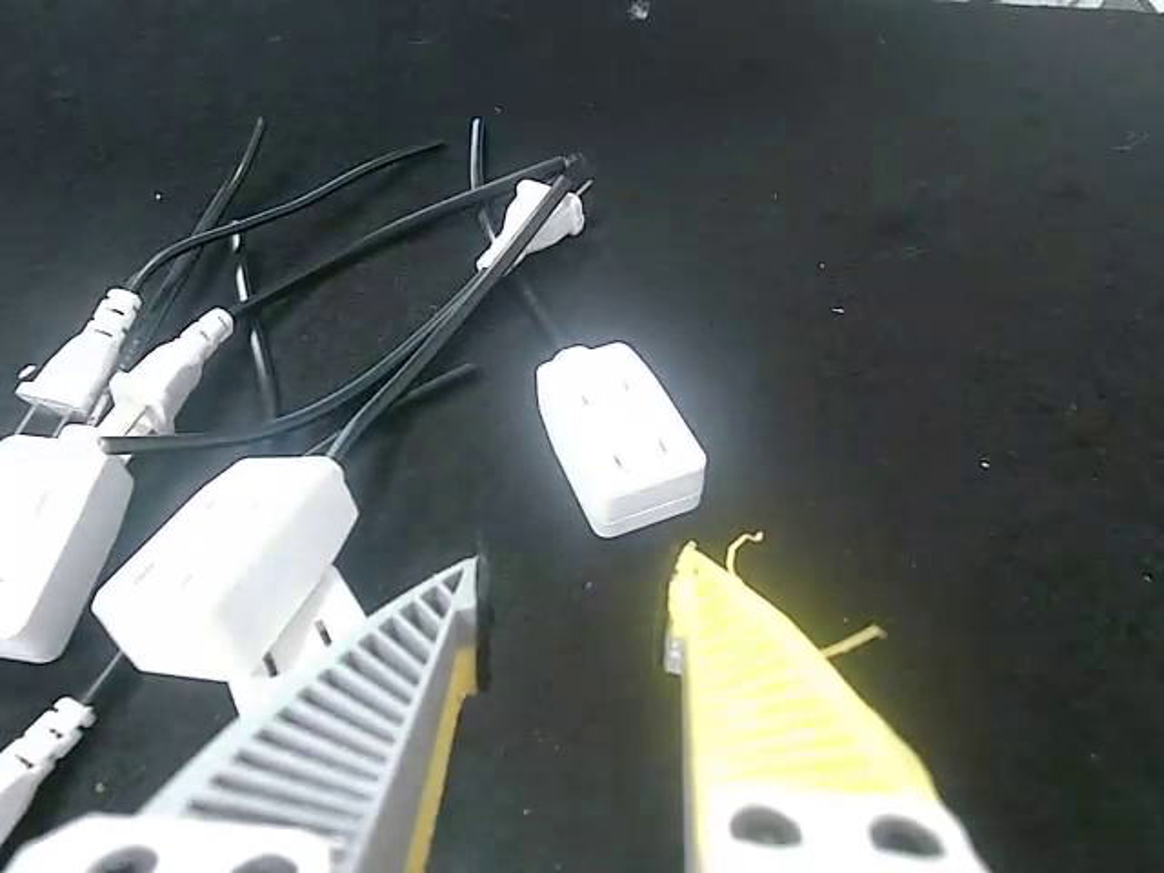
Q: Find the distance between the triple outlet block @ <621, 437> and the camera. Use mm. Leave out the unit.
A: 205
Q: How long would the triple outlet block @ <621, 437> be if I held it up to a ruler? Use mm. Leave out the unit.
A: 53
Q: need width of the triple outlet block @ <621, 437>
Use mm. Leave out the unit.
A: 33
